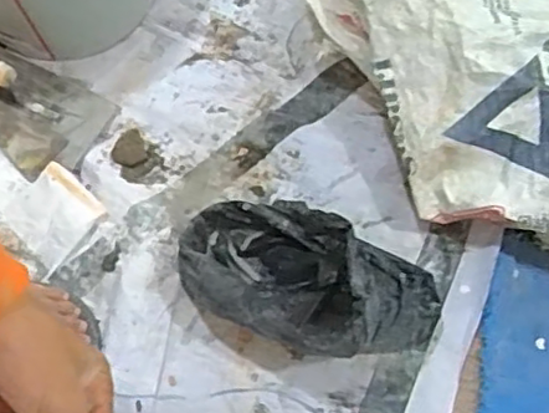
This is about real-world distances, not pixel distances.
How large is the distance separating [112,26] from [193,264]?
15.78 inches

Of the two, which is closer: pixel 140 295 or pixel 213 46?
pixel 140 295

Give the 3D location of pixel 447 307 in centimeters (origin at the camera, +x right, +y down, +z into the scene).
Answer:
(20.1, 11.8, 87.5)

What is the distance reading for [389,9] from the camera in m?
0.813

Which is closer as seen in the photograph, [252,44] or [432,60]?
[432,60]

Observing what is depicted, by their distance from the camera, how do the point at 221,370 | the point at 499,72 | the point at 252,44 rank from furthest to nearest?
1. the point at 252,44
2. the point at 221,370
3. the point at 499,72

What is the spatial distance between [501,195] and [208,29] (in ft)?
1.485

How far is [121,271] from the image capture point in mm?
888

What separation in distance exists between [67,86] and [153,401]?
427 millimetres

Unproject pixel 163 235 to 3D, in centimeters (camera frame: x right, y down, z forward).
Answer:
(-13.6, 3.6, 90.9)

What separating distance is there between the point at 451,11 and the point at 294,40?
26.5 cm

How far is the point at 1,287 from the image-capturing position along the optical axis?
0.345m

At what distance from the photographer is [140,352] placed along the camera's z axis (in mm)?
867

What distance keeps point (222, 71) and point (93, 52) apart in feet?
0.604

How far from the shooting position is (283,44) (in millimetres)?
1004

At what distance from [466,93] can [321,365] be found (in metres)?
0.346

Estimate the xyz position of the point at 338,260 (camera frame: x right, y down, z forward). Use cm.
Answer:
(7.3, 6.2, 86.0)

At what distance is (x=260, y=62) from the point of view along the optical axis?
999 millimetres

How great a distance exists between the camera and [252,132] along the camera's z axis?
965mm

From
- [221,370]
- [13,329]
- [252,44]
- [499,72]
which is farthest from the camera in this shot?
[252,44]

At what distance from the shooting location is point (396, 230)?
914mm

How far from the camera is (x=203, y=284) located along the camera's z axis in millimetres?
787
